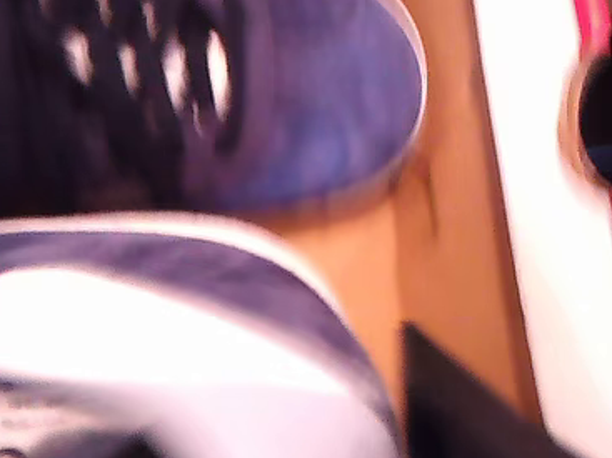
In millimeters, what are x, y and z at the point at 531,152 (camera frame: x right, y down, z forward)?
(62, -21, 205)

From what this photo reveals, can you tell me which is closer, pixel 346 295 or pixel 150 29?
pixel 150 29

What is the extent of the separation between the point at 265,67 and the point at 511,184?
0.08 m

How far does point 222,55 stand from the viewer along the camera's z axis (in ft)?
0.63

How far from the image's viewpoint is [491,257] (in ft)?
0.73

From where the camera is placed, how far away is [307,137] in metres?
0.21

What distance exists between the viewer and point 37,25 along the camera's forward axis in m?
0.15

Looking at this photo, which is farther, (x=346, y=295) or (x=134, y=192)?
(x=346, y=295)

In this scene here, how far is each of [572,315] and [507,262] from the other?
0.03 m

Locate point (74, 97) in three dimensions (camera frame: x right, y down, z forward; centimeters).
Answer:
(-5.0, -2.8, 16.3)

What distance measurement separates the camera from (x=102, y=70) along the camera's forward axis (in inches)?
6.53

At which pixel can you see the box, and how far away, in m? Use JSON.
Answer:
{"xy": [522, 102], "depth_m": 0.209}

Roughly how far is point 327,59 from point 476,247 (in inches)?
2.87

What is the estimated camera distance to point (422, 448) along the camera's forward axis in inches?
4.41

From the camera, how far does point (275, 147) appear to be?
205 millimetres

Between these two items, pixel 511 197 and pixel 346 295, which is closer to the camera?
pixel 511 197

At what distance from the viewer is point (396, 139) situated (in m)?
0.23

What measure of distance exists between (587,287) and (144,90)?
0.12 m
